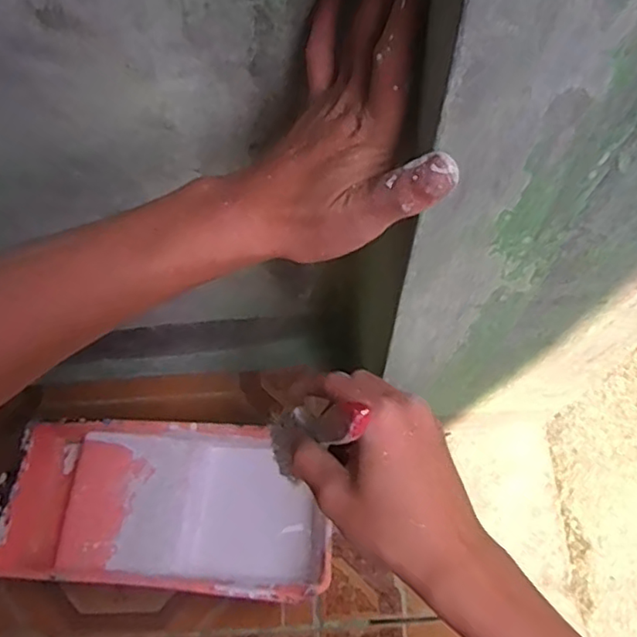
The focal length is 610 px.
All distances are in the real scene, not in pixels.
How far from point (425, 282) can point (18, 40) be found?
26.8 centimetres

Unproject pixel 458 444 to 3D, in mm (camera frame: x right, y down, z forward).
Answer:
(152, 137, 665)

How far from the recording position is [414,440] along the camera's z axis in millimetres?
330

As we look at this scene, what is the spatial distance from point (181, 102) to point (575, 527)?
1.860 feet

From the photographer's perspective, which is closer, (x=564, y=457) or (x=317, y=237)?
(x=317, y=237)

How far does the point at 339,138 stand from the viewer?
29.7 cm

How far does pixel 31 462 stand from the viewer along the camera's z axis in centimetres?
66.7

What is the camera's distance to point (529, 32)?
20.4cm

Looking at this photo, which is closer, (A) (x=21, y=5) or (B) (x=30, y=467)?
(A) (x=21, y=5)

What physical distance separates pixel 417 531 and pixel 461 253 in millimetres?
148

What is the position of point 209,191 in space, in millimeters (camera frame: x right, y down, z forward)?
(-57, -66, 315)

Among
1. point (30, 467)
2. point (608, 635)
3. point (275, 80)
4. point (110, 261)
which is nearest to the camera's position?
point (110, 261)

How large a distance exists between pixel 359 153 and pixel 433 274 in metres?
0.096

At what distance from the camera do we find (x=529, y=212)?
30.5 centimetres

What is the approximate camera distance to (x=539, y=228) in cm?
31.8

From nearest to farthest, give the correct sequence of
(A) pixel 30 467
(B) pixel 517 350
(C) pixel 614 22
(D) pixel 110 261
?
(C) pixel 614 22
(D) pixel 110 261
(B) pixel 517 350
(A) pixel 30 467

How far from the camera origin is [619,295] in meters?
0.389

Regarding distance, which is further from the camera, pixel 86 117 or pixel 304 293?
pixel 304 293

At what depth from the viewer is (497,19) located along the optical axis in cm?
19.8

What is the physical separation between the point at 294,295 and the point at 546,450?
32.3 centimetres

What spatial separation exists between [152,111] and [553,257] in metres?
0.267

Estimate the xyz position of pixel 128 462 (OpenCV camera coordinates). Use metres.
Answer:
(-0.198, 0.150, 0.651)

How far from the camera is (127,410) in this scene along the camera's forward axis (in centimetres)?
69.6
